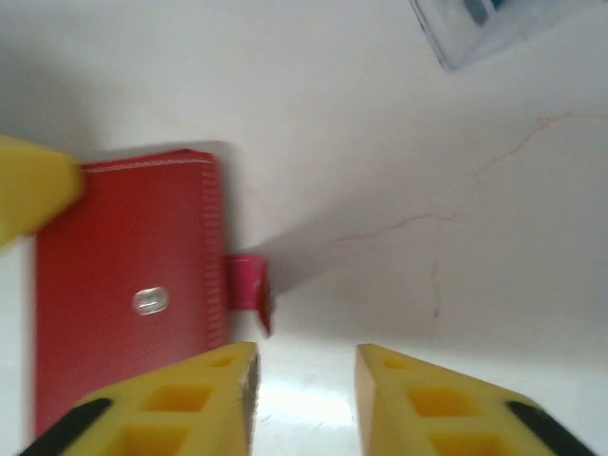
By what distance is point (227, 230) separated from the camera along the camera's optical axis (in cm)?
14.4

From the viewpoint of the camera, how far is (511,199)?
131 millimetres

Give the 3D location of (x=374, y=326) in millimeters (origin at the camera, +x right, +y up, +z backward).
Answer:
(27, -36, -137)

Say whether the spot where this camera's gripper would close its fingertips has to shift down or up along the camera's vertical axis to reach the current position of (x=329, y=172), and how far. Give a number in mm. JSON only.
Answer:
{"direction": "up", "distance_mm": 54}

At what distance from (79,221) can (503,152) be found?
0.156 meters

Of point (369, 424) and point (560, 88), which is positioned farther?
point (560, 88)

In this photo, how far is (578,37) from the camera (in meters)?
0.127

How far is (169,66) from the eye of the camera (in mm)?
146

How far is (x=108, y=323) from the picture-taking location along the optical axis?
0.135 meters

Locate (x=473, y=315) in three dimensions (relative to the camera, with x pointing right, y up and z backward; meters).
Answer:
(0.061, -0.031, -0.132)

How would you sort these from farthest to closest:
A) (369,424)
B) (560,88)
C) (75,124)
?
(75,124) > (560,88) > (369,424)

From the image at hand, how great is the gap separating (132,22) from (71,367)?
13.6cm

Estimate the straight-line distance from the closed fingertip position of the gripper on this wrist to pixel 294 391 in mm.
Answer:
55

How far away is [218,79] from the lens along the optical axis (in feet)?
0.471

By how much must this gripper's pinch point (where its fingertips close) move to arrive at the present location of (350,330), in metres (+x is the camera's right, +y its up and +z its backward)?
(0.016, -0.004, -0.044)

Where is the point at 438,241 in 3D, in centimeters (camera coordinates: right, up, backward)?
(4.9, -0.5, -13.4)

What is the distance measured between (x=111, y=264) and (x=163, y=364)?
0.041 m

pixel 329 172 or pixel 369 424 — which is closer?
pixel 369 424

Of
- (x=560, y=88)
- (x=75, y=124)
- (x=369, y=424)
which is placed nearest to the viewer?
(x=369, y=424)

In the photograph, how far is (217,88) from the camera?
144 millimetres

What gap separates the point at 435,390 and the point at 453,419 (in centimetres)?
1.2

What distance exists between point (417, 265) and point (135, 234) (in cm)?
10.3

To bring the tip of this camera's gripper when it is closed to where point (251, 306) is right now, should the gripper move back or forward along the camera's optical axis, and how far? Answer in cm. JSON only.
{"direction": "forward", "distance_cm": 4.6}

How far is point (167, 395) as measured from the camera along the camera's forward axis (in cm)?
7.2

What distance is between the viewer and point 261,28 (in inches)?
5.56

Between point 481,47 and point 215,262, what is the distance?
0.121 m
